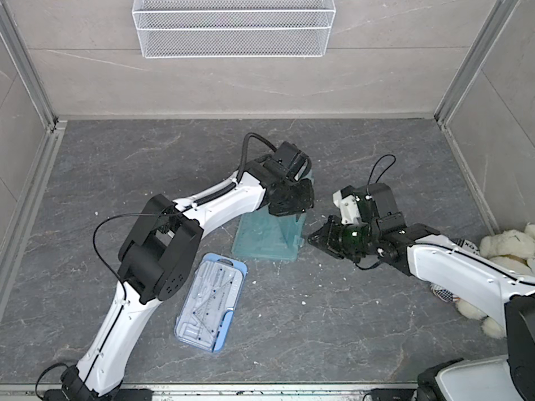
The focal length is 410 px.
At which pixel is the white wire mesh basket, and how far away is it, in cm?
(260, 26), 90.1 cm
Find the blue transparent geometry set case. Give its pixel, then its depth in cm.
(204, 318), 84.3 cm
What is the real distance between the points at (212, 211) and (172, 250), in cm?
8.7
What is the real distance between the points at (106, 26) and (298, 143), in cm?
60.0
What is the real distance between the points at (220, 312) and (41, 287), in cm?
39.8
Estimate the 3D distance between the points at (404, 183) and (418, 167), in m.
0.076
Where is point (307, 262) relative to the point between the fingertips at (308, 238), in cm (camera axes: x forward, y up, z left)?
4.7, -6.5, -0.8
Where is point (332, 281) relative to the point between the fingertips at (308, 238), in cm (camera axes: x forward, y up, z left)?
2.1, -9.9, -5.8
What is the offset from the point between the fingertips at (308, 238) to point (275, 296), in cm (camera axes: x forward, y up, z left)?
-0.2, -12.4, 7.0
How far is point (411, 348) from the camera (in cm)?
82.4
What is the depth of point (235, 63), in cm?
112.7
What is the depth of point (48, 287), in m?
0.905
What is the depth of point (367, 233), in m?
0.747
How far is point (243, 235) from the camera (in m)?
0.970
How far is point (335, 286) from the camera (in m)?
0.903
